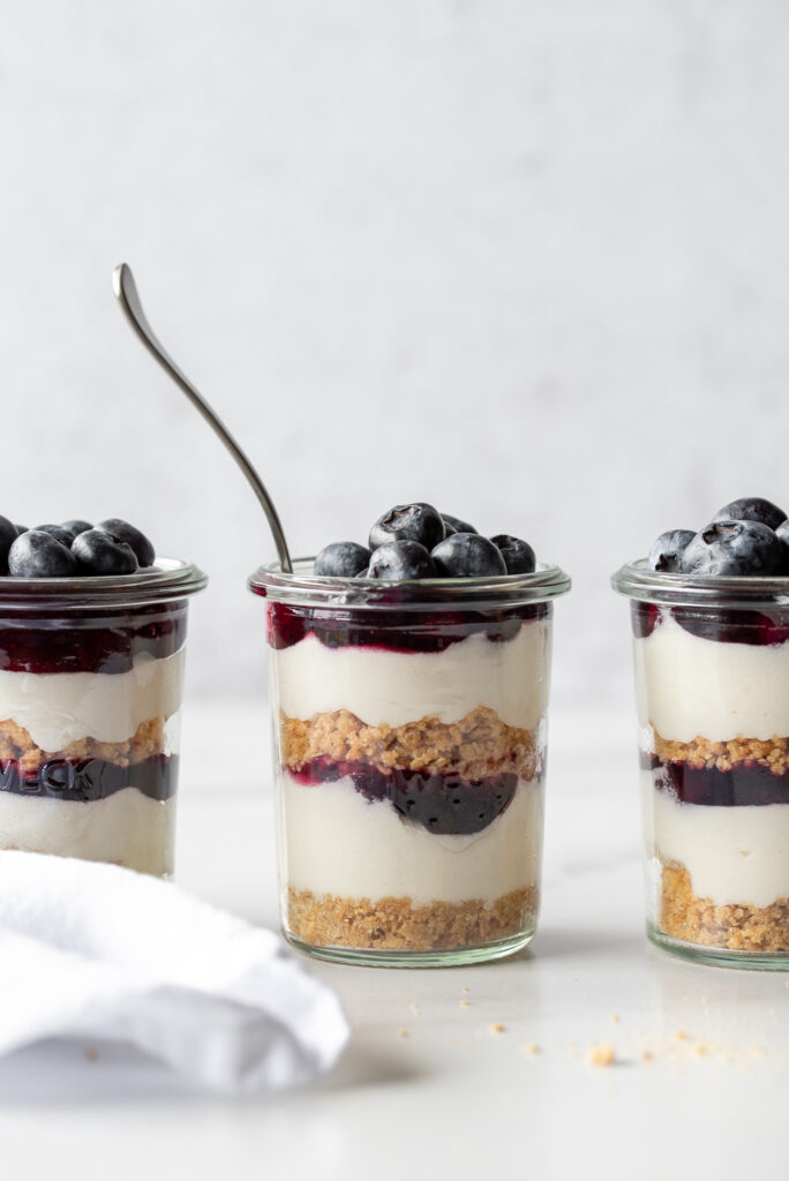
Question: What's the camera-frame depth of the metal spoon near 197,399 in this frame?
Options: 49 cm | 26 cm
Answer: 49 cm

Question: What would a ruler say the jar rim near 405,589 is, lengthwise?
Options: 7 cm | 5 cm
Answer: 7 cm

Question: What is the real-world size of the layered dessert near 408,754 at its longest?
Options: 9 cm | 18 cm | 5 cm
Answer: 9 cm

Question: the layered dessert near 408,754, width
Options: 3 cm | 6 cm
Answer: 6 cm

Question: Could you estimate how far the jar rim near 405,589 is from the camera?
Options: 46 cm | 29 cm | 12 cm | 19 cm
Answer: 46 cm

